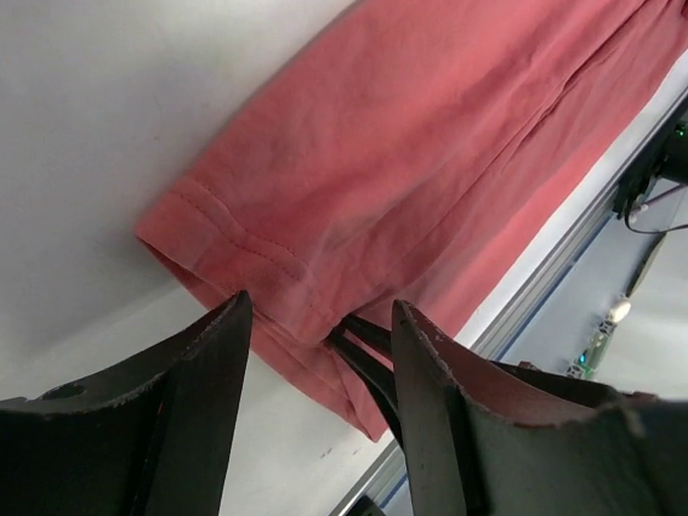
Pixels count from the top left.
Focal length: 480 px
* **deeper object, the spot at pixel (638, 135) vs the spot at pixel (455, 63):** The spot at pixel (638, 135)
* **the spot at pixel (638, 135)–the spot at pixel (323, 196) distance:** 45.1 cm
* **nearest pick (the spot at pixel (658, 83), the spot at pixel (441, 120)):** The spot at pixel (441, 120)
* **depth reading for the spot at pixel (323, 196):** 17.0 cm
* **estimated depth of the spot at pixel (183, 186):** 13.3 cm
